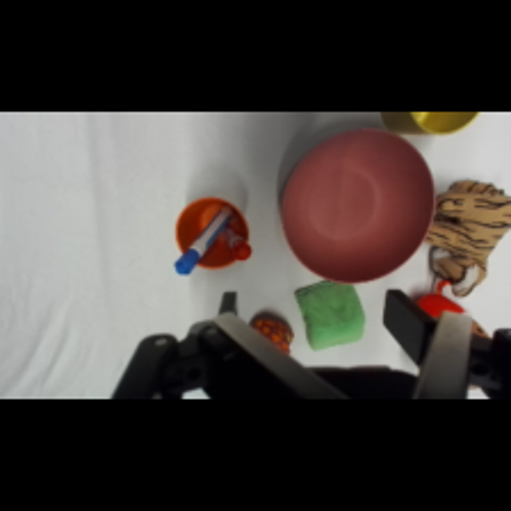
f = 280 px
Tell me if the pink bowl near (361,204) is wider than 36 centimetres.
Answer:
No.
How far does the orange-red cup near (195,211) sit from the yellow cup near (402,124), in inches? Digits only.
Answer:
10
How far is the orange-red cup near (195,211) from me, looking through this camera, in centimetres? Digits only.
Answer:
32
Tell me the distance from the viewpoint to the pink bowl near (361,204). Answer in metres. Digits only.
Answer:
0.37
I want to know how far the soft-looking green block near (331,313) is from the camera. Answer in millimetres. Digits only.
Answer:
380
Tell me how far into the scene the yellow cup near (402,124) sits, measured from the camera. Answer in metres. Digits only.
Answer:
0.30
